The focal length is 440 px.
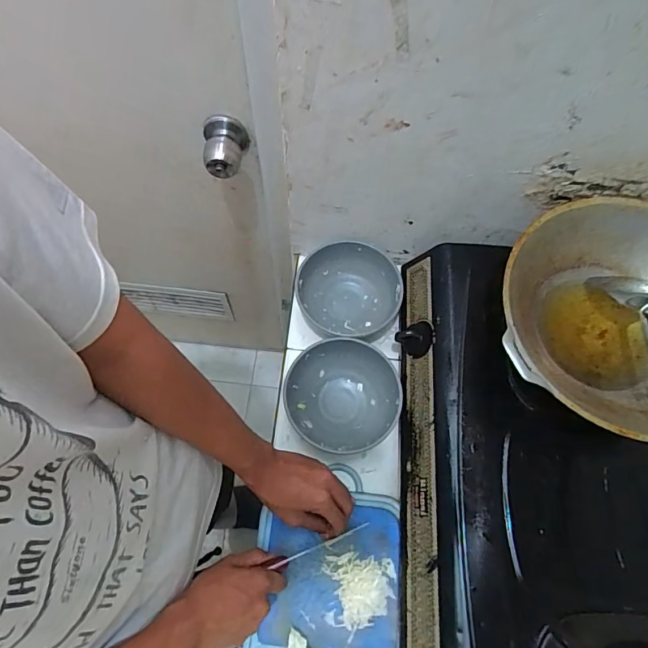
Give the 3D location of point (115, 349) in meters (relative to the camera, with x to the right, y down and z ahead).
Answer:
(-0.161, 0.019, 0.338)

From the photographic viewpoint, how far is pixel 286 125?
508mm

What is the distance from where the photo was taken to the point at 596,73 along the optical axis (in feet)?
1.348

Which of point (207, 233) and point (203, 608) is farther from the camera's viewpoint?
point (207, 233)

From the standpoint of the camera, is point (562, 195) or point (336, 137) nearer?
point (336, 137)

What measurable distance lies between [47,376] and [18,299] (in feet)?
0.212

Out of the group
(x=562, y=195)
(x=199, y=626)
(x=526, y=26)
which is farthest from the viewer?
(x=562, y=195)

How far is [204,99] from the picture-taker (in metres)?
0.631

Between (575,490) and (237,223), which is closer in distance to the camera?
(575,490)

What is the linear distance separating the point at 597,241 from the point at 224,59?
53.6 cm

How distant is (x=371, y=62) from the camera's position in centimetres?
42.3

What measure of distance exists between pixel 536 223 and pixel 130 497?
528 mm

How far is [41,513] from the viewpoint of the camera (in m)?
0.282

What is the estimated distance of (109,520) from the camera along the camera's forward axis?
34.2 centimetres

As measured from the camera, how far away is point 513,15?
1.211ft

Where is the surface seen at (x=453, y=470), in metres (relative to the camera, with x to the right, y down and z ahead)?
(0.155, 0.176, 0.526)

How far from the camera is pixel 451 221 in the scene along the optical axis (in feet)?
2.104

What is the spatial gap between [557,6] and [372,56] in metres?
0.156

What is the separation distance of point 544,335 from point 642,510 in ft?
0.745

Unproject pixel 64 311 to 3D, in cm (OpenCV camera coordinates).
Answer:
(-16.5, -0.8, 28.0)

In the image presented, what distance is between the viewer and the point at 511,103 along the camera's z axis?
45.0 cm

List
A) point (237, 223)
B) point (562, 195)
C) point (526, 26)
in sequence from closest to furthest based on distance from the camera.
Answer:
point (526, 26) < point (562, 195) < point (237, 223)

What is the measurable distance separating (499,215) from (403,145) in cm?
19.3
